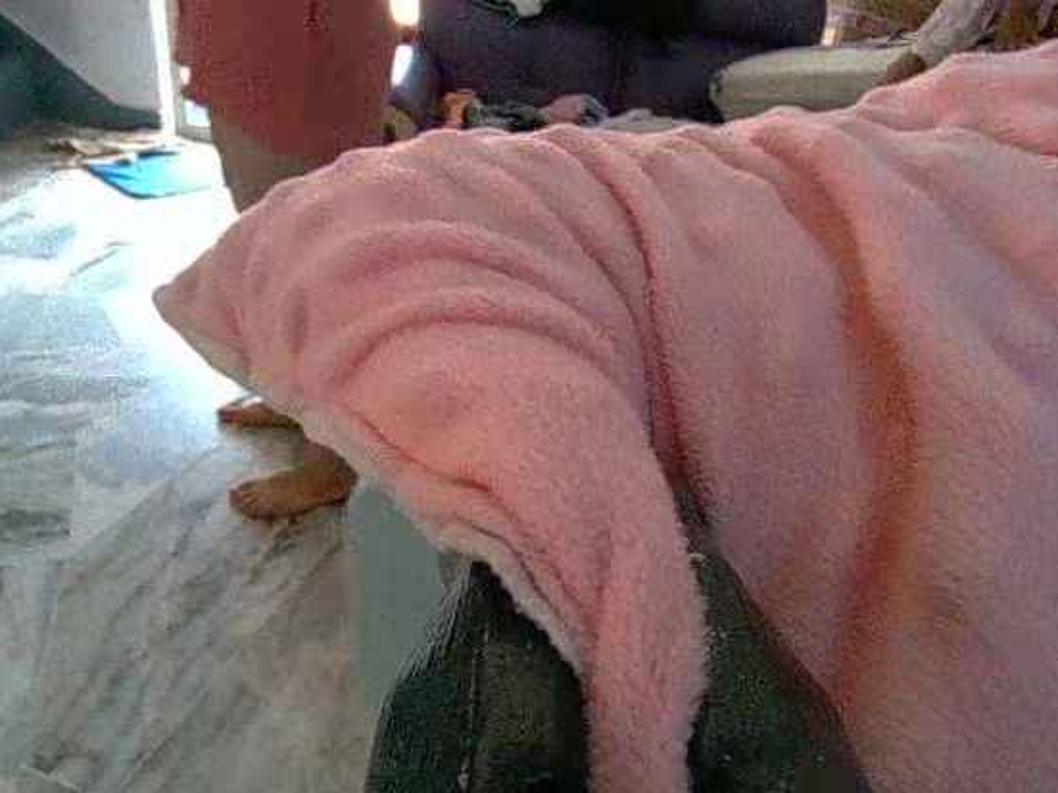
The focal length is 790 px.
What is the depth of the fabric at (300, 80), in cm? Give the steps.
Physical size ≈ 23.8 cm
Endpoints: (189, 80), (388, 80)
Apparent size = 388 - 189 = 199 px
Distance = focal length * physical size / apparent size = 790 * 23.8 / 199 = 94.5 cm
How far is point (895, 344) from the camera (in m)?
0.10
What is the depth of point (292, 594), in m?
1.16
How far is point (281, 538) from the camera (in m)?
1.24
